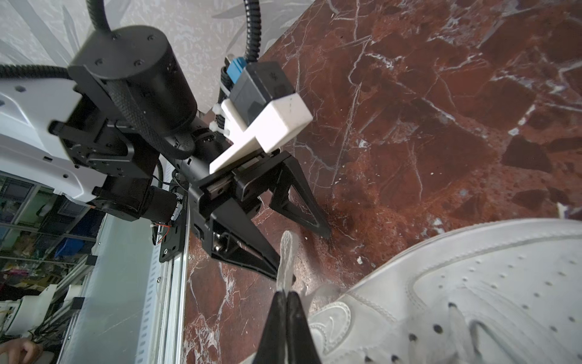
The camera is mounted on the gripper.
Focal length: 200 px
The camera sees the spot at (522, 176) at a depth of 15.3 centimeters.
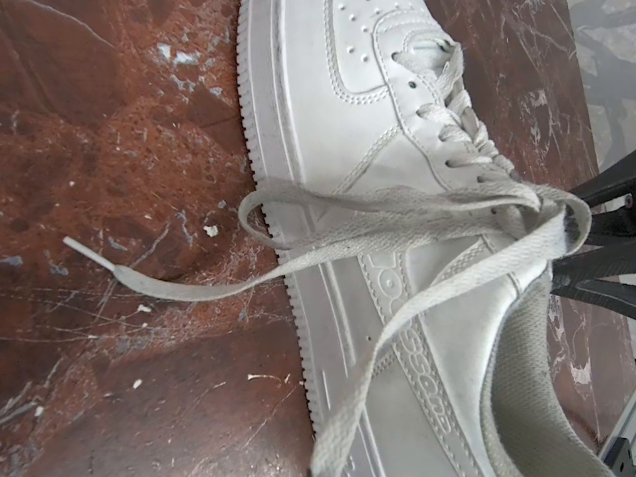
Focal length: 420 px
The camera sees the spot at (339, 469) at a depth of 9.7 centimeters.
